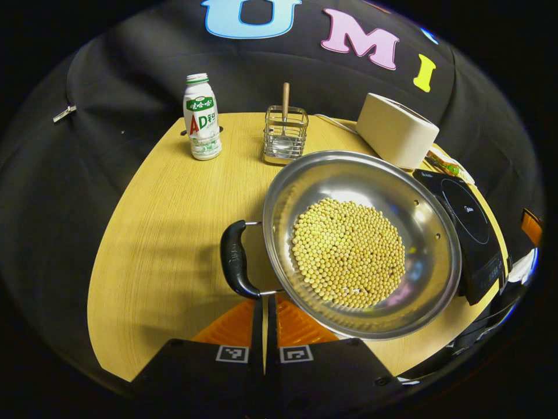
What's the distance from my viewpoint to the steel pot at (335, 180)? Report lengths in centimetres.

28.1 centimetres

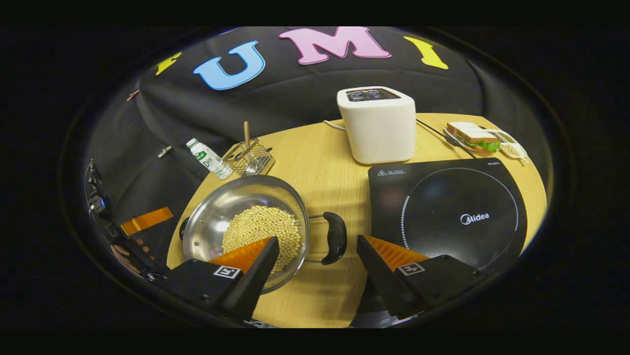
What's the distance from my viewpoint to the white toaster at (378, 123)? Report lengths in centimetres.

19.1 centimetres

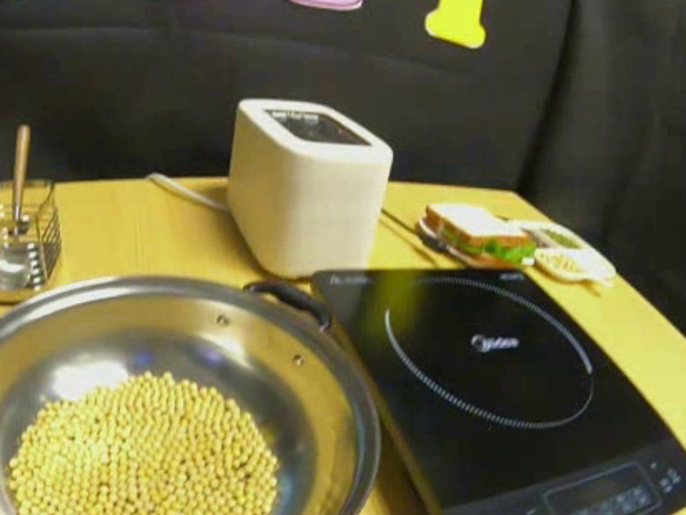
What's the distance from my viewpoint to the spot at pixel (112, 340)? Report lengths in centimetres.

35.6 centimetres

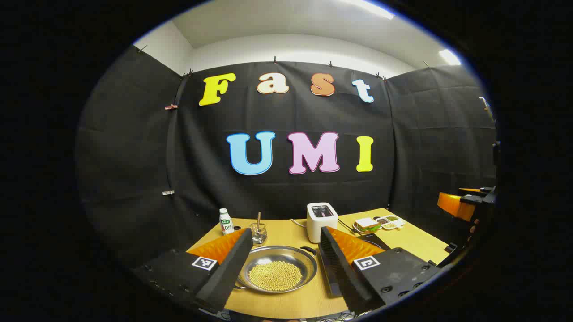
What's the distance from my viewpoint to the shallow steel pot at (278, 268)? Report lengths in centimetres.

40.0 centimetres

